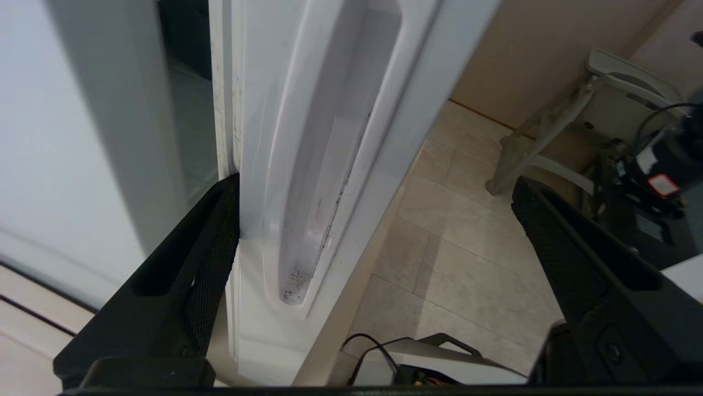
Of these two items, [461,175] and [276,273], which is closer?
[276,273]

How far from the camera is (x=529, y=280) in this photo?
1494 mm

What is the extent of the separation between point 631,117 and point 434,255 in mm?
903

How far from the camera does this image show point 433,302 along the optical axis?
4.229 ft

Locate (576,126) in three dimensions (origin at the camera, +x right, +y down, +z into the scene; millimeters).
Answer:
(922, -310, 1442)

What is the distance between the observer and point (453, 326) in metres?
1.26

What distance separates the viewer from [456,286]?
136.1 centimetres

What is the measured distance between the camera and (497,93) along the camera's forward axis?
1.83 metres

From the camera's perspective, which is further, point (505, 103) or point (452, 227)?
point (505, 103)

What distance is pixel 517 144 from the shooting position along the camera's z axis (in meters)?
1.69

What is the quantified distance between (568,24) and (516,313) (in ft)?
4.04

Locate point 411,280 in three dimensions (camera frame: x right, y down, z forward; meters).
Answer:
(0.220, 0.285, 1.307)

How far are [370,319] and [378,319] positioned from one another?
30 mm

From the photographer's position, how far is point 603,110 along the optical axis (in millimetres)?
1356

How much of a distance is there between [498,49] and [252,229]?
187.9 cm

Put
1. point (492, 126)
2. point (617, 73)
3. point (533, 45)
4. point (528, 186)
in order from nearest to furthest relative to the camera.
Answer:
1. point (528, 186)
2. point (617, 73)
3. point (533, 45)
4. point (492, 126)

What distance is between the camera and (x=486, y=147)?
1.87 meters

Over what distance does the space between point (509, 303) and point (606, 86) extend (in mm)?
891

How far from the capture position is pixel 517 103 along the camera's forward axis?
5.939 ft

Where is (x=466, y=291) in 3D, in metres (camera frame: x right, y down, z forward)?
(0.442, 0.340, 1.361)

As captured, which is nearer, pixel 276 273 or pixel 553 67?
pixel 276 273

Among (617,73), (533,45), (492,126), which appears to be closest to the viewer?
(617,73)

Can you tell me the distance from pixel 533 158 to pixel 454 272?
0.60 m
